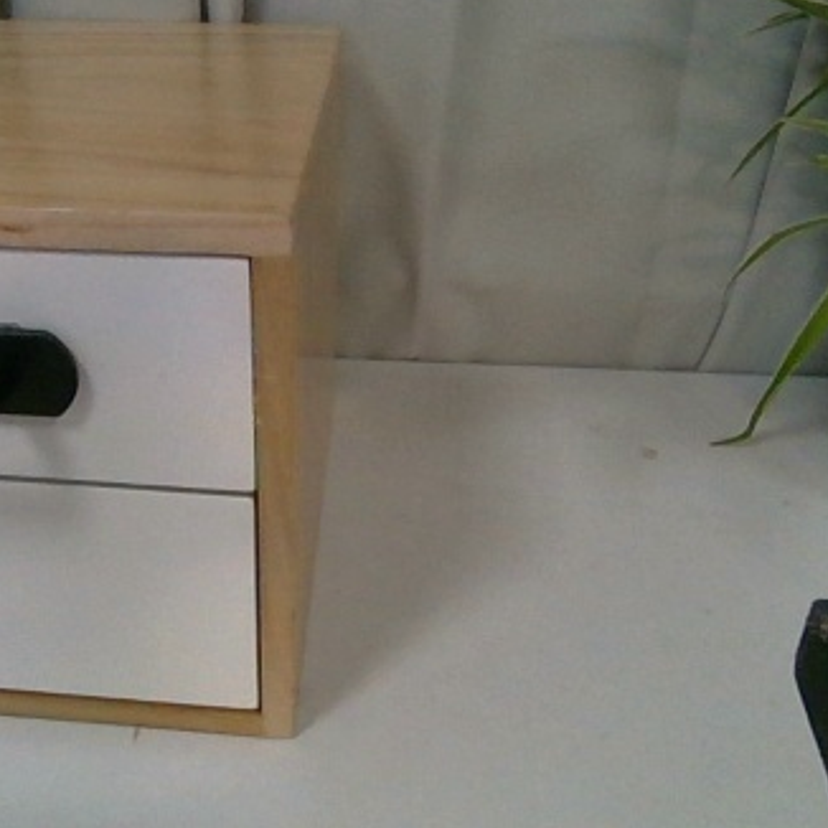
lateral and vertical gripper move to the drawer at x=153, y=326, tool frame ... left 4.5 cm, down 5.9 cm
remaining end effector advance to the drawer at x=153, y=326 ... 18.8 cm
